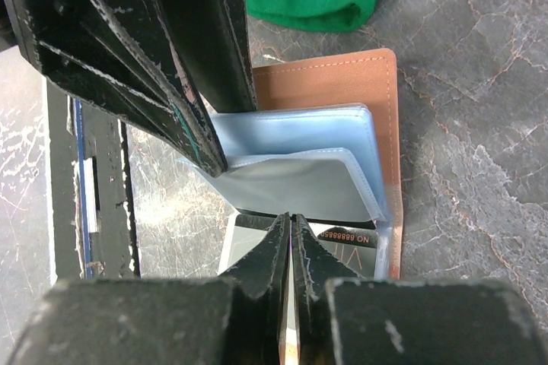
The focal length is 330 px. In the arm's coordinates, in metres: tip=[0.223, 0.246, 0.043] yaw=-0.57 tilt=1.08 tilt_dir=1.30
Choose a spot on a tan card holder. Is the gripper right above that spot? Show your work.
Tan card holder: at (352, 77)
Spot straight below the gripper: (322, 220)
Error right in the image ~ 0.032 m
Error up in the image ~ 0.059 m
Image right, in the arm's axes = (cos(yaw), sin(yaw)) = (cos(-0.57), sin(-0.57)) = (0.842, -0.540)
Image up, in the arm's axes = (-sin(yaw), cos(yaw)) = (0.540, 0.842)
Move = error right * image right + error up * image up = 0.032 * (0.842, -0.540) + 0.059 * (0.540, 0.842) = (0.059, 0.032) m
New position = tip + move = (0.223, 0.246) + (0.059, 0.032) = (0.282, 0.278) m
Length of the move = sqrt(0.059**2 + 0.032**2) = 0.067 m
Lined up (within 0.02 m)? 0.067 >= 0.02, so no
